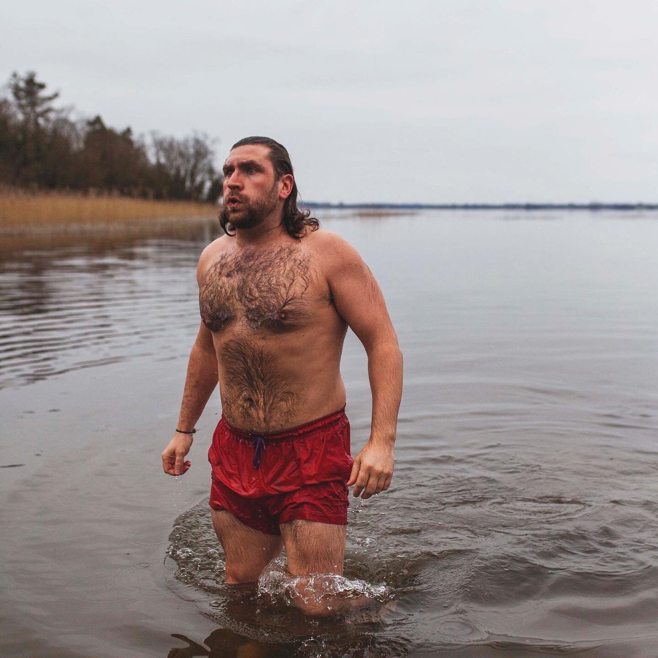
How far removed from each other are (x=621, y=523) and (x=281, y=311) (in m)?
2.73

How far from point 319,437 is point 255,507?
0.44m

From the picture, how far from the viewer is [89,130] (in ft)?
218

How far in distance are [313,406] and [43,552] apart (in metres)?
1.96

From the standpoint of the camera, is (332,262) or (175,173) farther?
(175,173)

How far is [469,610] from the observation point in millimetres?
3908

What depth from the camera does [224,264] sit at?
379 centimetres

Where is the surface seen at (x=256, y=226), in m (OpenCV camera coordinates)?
(-0.33, -0.47, 3.68)

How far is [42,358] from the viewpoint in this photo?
909 cm

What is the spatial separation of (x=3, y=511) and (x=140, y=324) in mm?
6752

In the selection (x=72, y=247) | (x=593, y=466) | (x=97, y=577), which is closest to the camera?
(x=97, y=577)

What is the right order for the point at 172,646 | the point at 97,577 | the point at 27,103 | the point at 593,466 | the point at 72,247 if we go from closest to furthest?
the point at 172,646 → the point at 97,577 → the point at 593,466 → the point at 72,247 → the point at 27,103

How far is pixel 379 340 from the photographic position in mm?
3541

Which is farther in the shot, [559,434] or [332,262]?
[559,434]

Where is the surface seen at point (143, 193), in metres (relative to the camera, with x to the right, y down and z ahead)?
(-13.53, -9.92, 58.97)

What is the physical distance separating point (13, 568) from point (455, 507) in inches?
106

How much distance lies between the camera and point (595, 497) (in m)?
5.38

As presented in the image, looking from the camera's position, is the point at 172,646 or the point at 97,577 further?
the point at 97,577

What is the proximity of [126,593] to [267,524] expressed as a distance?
3.00ft

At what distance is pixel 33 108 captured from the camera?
188ft

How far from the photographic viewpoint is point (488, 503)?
17.6 feet

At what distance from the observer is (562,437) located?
6801mm

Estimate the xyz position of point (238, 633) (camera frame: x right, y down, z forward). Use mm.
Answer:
(-405, 1359, 3609)
